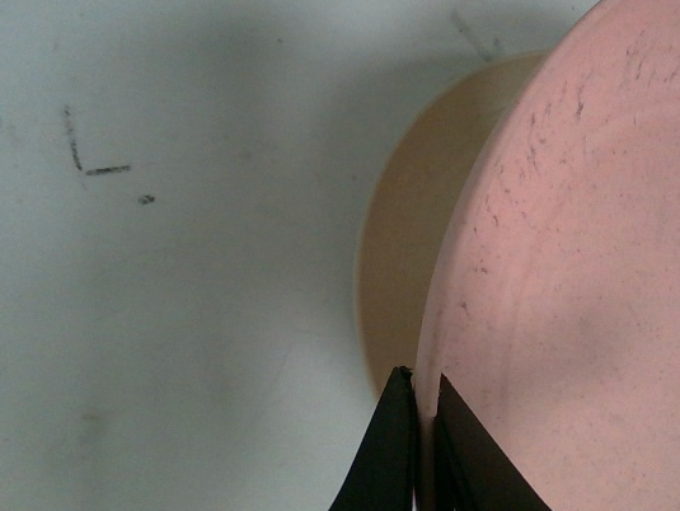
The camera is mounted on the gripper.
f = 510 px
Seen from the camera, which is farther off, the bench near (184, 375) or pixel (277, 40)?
pixel (277, 40)
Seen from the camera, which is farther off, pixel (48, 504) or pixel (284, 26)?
pixel (284, 26)
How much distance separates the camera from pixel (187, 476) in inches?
Approximately 7.3 inches.
